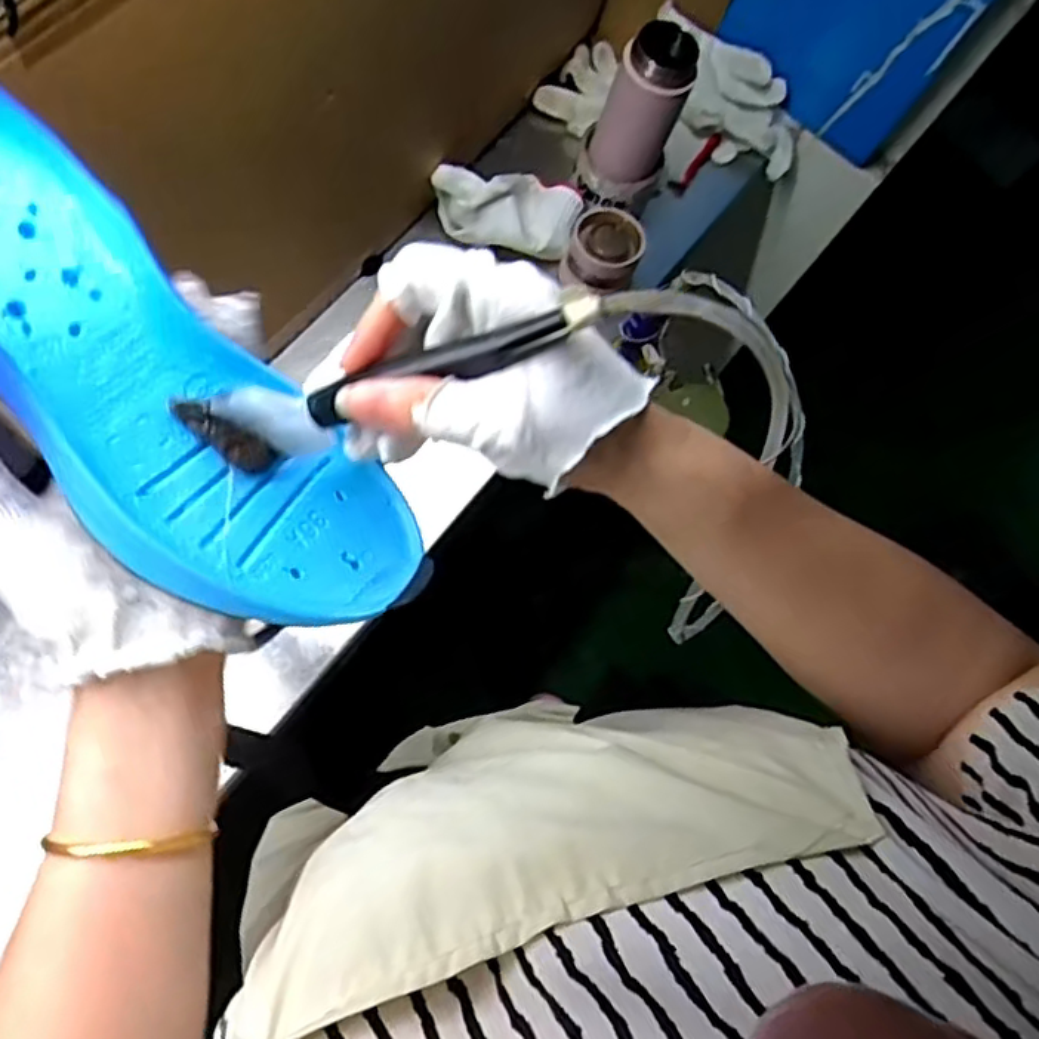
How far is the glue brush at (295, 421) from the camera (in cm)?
30.1
